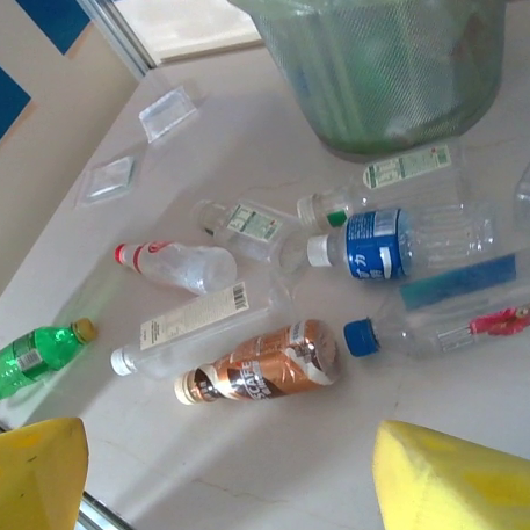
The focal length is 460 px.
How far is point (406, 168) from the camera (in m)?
0.42
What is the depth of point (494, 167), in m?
0.44
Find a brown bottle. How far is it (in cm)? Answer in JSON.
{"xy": [261, 363], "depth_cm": 39.1}
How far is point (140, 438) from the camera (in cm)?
48.3
